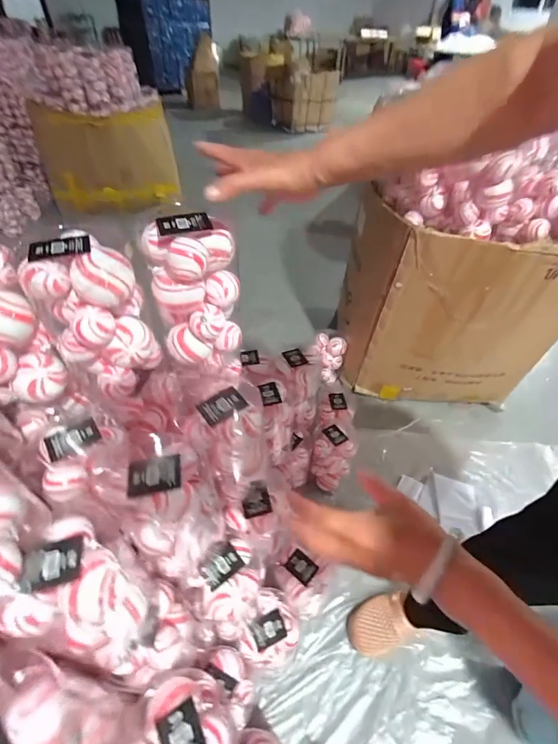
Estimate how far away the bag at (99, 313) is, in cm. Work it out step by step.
Edge pixels: (42, 240), (134, 395)
Actual size: about 23.3 cm
Apparent size = sqrt((134 - 42)^2 + (395 - 240)^2) = 180 px
Focal length: about 350 px
Distance = focal length * actual size / apparent size = 350 * 23.3 / 180 = 45.3 cm
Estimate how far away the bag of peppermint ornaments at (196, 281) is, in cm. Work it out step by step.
Edge pixels: (183, 214), (201, 367)
Actual size: about 21.3 cm
Apparent size = sqrt((201 - 183)^2 + (367 - 214)^2) = 154 px
Distance = focal length * actual size / apparent size = 350 * 21.3 / 154 = 48.4 cm
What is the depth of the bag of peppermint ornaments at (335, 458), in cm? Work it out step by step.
Edge pixels: (341, 428), (319, 489)
Actual size: about 19.0 cm
Apparent size = sqrt((341 - 319)^2 + (489 - 428)^2) = 65 px
Distance = focal length * actual size / apparent size = 350 * 19.0 / 65 = 102.3 cm
